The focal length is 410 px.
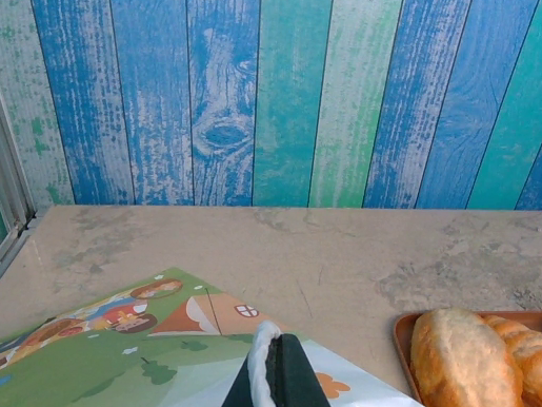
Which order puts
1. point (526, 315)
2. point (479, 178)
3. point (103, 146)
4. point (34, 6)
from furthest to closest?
point (479, 178) > point (103, 146) > point (34, 6) > point (526, 315)

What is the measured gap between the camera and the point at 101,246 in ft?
1.841

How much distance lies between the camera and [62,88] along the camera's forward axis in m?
0.570

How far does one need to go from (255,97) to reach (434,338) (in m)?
0.397

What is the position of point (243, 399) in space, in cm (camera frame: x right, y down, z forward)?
(-0.4, 3.1, 6.5)

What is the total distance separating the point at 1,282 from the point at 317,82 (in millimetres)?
488

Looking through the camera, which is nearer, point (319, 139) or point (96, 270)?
point (96, 270)

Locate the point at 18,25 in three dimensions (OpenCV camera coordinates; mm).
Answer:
(-322, -226, 526)

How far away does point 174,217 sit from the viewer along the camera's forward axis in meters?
0.627

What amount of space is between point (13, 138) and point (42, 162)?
0.165 ft

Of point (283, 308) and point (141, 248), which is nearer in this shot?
point (283, 308)

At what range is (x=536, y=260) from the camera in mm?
586

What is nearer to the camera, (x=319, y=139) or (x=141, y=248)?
(x=141, y=248)

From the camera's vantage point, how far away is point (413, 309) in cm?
49.3

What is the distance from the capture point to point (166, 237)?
1.920ft

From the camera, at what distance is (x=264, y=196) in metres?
0.683

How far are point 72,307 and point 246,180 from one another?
0.316 m

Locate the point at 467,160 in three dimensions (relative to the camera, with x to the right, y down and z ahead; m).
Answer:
(0.326, -0.071, 0.678)

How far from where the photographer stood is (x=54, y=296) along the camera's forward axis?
1.567ft

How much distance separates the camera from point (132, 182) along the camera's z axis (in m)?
0.652

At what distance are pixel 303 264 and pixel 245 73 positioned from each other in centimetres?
27.7

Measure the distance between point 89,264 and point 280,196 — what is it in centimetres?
30.8

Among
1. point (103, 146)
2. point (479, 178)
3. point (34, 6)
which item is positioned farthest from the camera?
point (479, 178)
